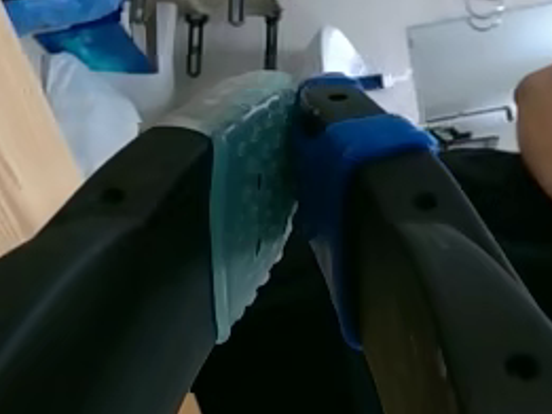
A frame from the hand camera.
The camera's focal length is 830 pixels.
Please tell me whether pixel (221, 129) or pixel (512, 62) is farther from the camera. Tell me briefly. Of the two, pixel (221, 129) and pixel (512, 62), the farther is pixel (512, 62).
I want to know how far pixel (366, 134) is from the camera. Answer in cm. Tell me briefly. The estimated depth of pixel (366, 134) from the camera is 10.5 centimeters.
Check if pixel (117, 294) is closer to camera than pixel (161, 72). yes
Pixel (191, 189) closer than 20 centimeters to the lens? yes
How far off is pixel (132, 212) from whoever took this picture (cm)? Tell me briefly. Looking through the camera, pixel (132, 212) is about 9.0 centimeters away.
